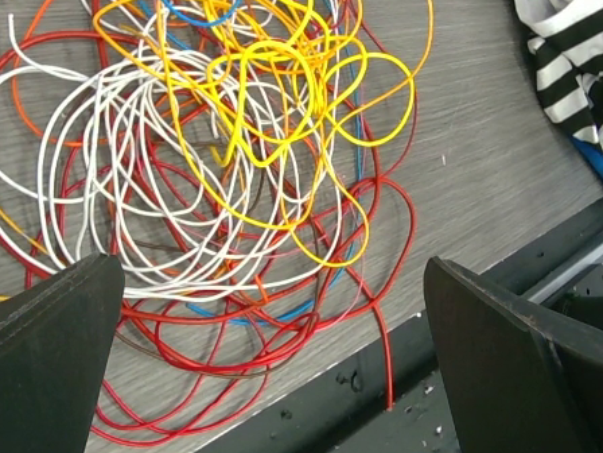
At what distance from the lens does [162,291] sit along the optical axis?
24.8 cm

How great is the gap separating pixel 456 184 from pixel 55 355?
14.40 inches

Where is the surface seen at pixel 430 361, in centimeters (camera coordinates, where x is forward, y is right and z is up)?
(39.0, 9.3, -9.8)

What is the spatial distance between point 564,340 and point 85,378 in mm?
100

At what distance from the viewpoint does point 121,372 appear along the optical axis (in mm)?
242

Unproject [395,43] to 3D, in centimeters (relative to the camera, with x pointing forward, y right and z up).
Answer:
(39.7, 7.1, 13.8)

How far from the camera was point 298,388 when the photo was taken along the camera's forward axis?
325 millimetres

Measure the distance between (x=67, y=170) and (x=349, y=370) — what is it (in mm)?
217

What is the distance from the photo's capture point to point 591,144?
53.5 cm

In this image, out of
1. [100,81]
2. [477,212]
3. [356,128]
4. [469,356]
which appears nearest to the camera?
[469,356]

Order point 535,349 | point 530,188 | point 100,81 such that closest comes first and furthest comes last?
point 535,349
point 100,81
point 530,188

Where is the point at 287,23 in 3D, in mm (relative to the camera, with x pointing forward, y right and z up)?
(312, -9, 122)

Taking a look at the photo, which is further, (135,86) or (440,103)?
(440,103)

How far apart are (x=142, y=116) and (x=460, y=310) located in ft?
0.562

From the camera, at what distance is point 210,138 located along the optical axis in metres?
0.284

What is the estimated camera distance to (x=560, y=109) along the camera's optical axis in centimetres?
51.9

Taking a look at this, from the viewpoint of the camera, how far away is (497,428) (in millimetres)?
105

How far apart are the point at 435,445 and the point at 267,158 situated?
0.757 feet

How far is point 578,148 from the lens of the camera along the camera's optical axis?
0.556 m

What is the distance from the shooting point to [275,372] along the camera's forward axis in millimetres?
294

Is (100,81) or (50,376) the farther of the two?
(100,81)

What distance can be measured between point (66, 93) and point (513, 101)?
402mm

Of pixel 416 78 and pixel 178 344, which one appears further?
pixel 416 78
